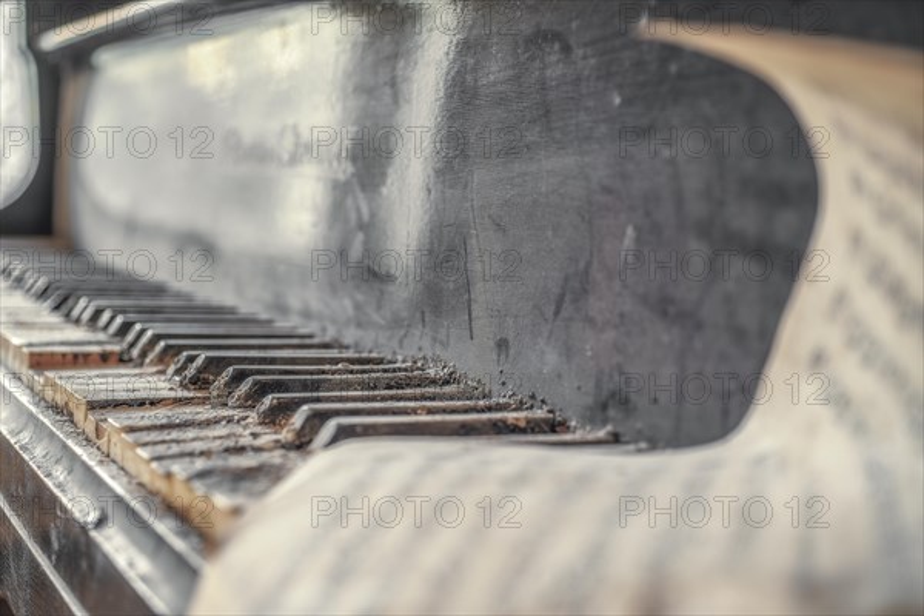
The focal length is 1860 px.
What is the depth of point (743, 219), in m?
0.62
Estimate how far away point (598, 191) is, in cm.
69.4
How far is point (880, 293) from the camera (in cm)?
55.0
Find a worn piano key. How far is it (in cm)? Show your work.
Pixel: (431, 427)
Endpoints: (318, 433), (552, 421)
Apparent size = sqrt((552 - 318)^2 + (433 - 421)^2) = 234 px
Real size: about 8.3 cm
Distance from the camera = focal length * real size / apparent size = 1860 * 8.3 / 234 = 66.0 cm
